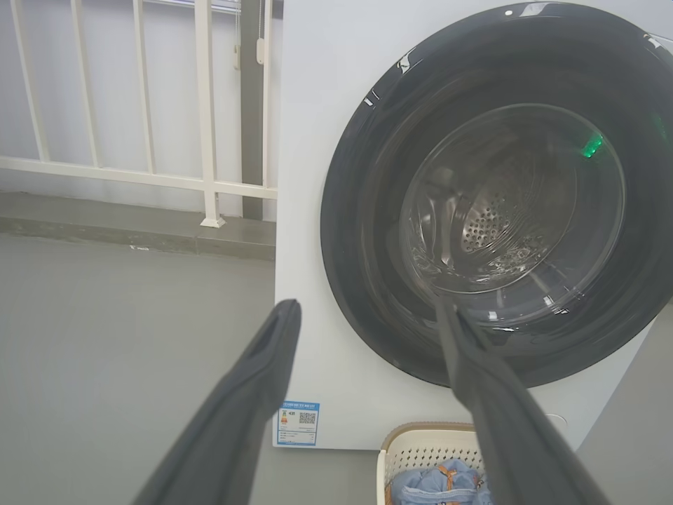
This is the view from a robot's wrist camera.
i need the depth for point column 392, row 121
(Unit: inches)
13.3 in
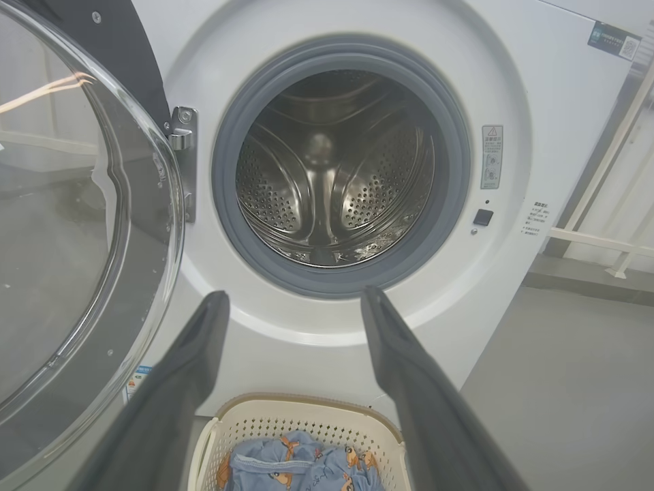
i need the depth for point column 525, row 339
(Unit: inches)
40.6 in
